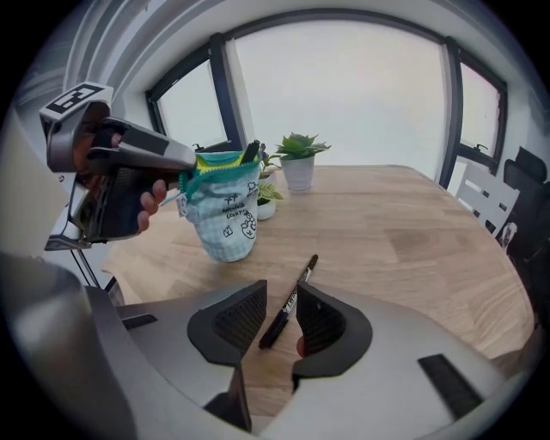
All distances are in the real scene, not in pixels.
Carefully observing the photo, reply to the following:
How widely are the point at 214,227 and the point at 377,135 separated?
108.9 cm

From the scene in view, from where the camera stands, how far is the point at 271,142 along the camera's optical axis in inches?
35.09

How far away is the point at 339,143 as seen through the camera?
790 millimetres

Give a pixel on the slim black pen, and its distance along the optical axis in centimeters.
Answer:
(288, 305), 13.5 centimeters

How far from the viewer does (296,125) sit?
787 millimetres

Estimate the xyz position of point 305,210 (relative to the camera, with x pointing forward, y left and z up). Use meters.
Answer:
(0.300, -0.057, 0.020)

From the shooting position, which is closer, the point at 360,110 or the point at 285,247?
the point at 285,247

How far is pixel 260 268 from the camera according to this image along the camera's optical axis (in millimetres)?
195

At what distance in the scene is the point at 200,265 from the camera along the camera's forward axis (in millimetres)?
216

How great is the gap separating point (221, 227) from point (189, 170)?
3.23 inches

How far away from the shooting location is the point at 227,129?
784 millimetres

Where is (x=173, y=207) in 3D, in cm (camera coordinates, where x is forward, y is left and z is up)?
(49.6, 50.0, 5.5)

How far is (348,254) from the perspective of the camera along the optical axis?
0.187 meters

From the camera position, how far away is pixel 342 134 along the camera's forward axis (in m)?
0.748

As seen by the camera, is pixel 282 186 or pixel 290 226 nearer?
pixel 290 226

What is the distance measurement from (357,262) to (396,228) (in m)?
0.126

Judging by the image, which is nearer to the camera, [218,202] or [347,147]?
[218,202]

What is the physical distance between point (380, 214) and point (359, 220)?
0.059 meters
